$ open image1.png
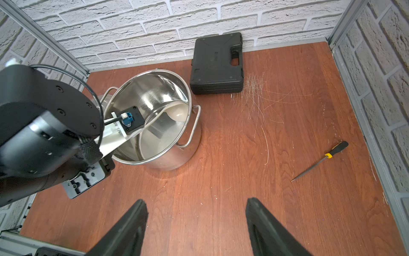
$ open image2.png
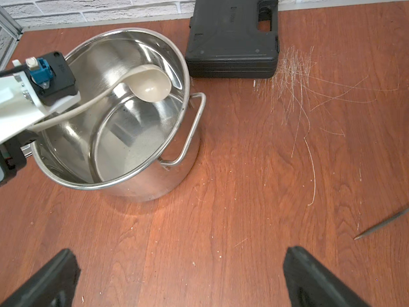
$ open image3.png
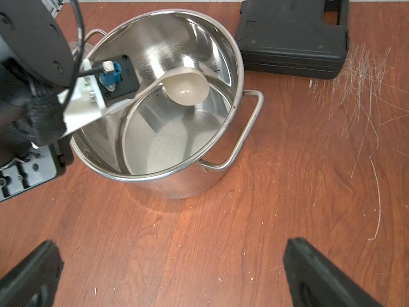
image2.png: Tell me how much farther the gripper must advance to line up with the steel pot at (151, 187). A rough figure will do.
The steel pot at (151, 187): 217 mm.
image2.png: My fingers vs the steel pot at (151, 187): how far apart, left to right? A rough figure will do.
52 mm left, approximately.
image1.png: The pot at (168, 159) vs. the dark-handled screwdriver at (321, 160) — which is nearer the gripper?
The pot is nearer.
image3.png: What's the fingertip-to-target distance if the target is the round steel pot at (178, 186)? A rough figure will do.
Distance is 245 mm.
